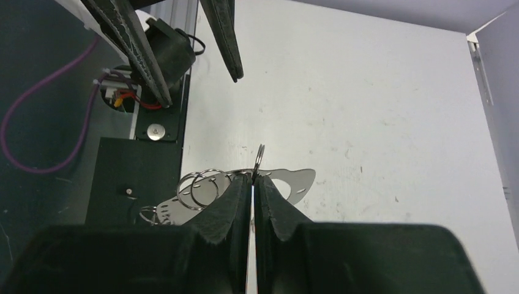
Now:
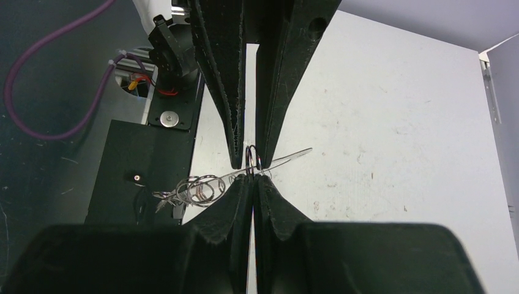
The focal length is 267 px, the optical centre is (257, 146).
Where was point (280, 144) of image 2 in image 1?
[266, 146]
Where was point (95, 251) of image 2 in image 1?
on the gripper
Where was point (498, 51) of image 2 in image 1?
[487, 30]
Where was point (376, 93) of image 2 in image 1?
[361, 86]
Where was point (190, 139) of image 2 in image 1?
[178, 149]
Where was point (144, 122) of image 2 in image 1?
[132, 137]
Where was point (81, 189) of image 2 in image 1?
[77, 207]
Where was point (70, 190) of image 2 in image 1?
[66, 208]
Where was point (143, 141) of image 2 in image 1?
[132, 155]
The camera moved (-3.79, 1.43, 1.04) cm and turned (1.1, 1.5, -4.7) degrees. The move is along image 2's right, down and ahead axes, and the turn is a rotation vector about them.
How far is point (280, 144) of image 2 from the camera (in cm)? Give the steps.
Same point in image 1: (266, 146)
Lens distortion: small
Without the rotation = (266, 146) rotated by (-1.1, -1.5, 4.7) degrees = (259, 152)
Disparity in x = 259 - 280 = -21 px
Pixels from centre = 259 - 257 = 2 px
Depth = (focal length * move right - pixels from centre * move ahead) / disparity = (267 * (-3.79) - 2 * 1.04) / (-21) = (-1011.93 - 2.08) / (-21) = -1014.01 / (-21) = 48.3 cm
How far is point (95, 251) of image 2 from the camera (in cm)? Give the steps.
Same point in image 1: it moves with the camera, so can't triangulate
Depth: about 3.2 cm
